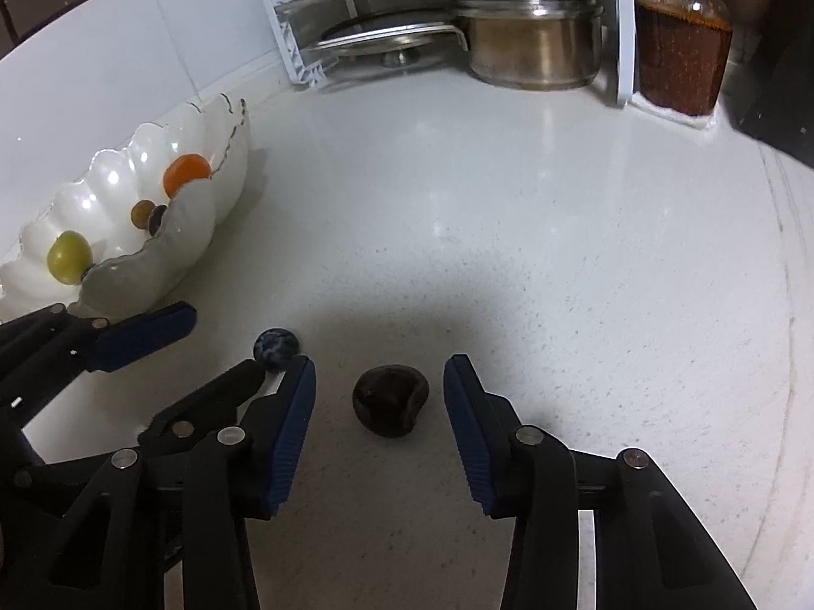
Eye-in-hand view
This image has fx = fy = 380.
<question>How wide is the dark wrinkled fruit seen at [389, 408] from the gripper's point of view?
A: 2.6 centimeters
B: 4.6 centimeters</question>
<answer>A</answer>
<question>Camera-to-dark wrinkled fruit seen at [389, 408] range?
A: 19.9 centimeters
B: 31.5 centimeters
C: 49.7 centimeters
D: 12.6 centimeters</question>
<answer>D</answer>
